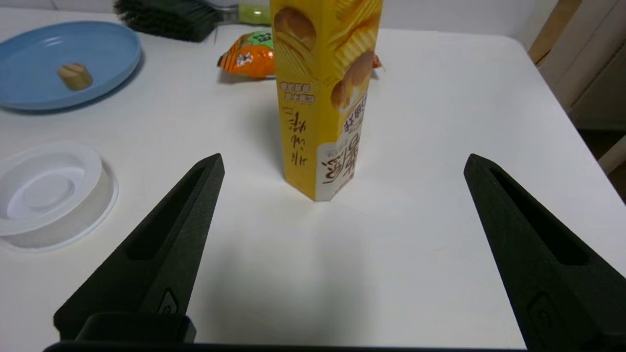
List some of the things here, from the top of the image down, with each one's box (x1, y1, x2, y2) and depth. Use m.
yellow snack box: [270, 0, 383, 201], 0.186 m
blue plate: [0, 22, 141, 110], 0.444 m
orange snack packet: [217, 30, 381, 78], 0.407 m
small wooden cylinder: [57, 63, 93, 91], 0.400 m
white plastic container: [0, 141, 118, 252], 0.290 m

